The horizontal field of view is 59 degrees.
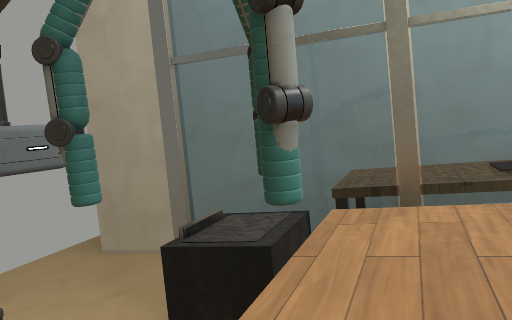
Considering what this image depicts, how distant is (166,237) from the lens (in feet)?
15.148

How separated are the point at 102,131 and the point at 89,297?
6.155ft

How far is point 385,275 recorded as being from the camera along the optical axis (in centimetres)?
101.0

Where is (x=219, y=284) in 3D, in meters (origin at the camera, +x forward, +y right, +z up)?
(1.920, -0.156, -0.532)

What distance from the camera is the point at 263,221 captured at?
2301 millimetres

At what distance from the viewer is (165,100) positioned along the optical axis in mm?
2609

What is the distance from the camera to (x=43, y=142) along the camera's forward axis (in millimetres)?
764

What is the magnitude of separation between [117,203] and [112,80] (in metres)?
1.292

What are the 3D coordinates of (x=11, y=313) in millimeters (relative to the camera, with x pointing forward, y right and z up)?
(3338, -1817, -1141)

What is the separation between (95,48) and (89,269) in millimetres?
2247

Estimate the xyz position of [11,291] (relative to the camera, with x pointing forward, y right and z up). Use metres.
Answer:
(3.874, -2.109, -1.135)

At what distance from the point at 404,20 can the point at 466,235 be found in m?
1.250

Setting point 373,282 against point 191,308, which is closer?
point 373,282

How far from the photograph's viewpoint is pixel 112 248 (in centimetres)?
485.3

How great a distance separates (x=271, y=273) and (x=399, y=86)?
1.093 metres

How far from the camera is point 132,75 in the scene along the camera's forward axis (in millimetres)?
4567

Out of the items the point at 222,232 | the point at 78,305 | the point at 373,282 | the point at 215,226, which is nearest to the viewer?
the point at 373,282

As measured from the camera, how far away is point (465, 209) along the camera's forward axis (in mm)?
1596

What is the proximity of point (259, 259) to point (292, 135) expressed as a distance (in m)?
1.726

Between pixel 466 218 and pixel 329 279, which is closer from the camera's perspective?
pixel 329 279

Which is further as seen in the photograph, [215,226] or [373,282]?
[215,226]

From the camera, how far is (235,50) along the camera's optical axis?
2461 millimetres

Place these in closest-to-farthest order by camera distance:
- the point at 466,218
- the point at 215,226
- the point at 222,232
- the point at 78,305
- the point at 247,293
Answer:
1. the point at 466,218
2. the point at 247,293
3. the point at 222,232
4. the point at 215,226
5. the point at 78,305
